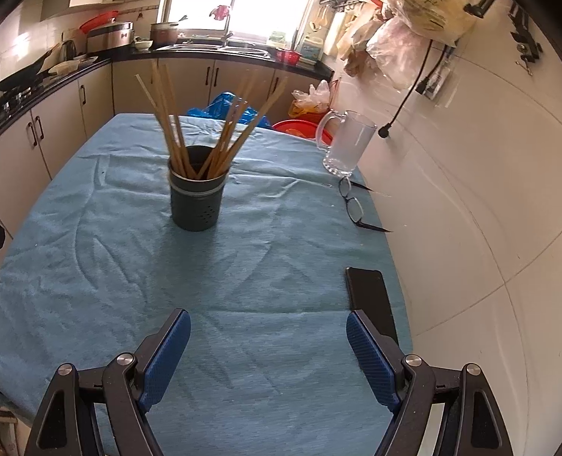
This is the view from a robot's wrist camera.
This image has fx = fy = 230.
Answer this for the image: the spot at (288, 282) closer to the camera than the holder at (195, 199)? No.
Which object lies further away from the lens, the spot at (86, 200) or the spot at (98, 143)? The spot at (98, 143).
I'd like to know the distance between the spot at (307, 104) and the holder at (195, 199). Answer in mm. 1086 mm.
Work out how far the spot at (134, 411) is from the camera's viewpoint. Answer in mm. 42 mm.
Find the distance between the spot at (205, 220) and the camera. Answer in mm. 313 mm.
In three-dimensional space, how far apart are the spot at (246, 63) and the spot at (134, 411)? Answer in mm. 1509 mm.
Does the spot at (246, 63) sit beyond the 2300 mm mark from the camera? No.
